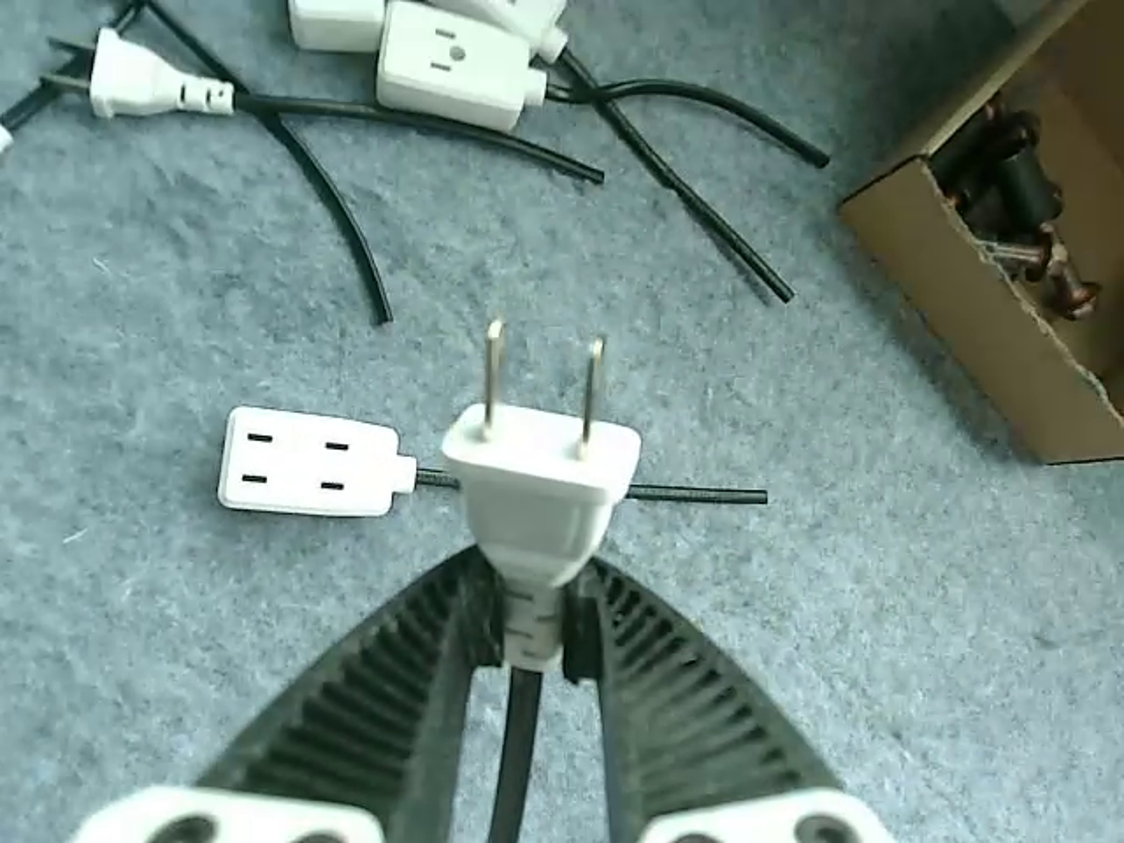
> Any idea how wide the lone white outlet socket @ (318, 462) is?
About 1.2 inches, judging by the image.
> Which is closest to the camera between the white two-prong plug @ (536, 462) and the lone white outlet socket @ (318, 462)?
The white two-prong plug is closer to the camera.
